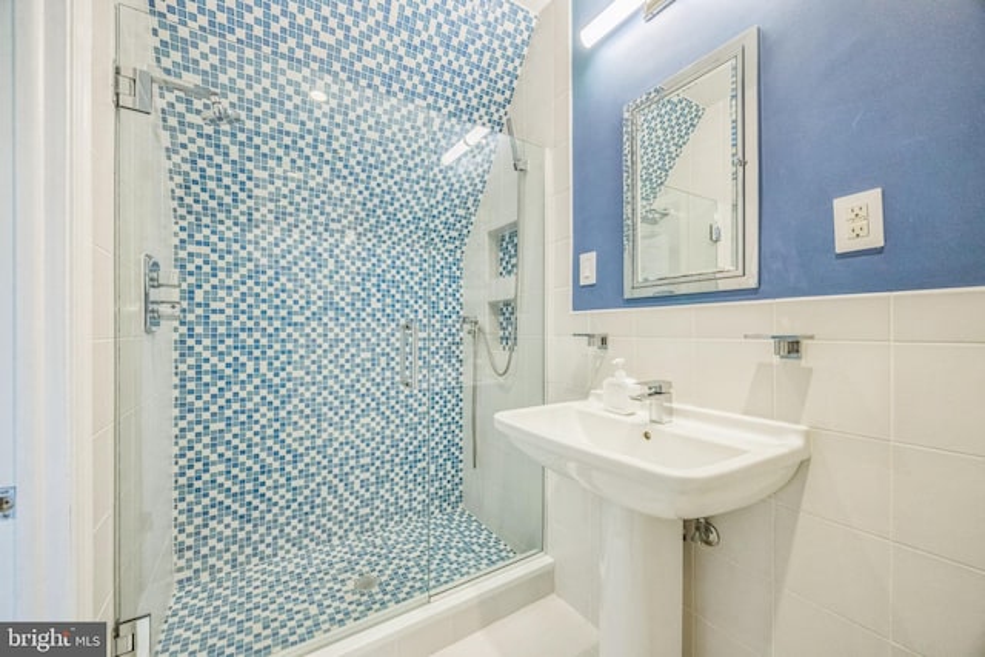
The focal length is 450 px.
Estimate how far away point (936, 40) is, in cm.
75.4
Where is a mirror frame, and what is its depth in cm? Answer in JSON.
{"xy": [741, 168], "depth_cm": 100.4}
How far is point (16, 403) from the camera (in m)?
0.776
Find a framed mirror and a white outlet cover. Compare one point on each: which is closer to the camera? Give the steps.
Framed mirror: at (694, 179), depth ≈ 111.6 cm
White outlet cover: at (845, 222), depth ≈ 84.4 cm
Compare the depths: 84.4 < 111.6
Closer: white outlet cover
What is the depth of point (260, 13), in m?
1.412
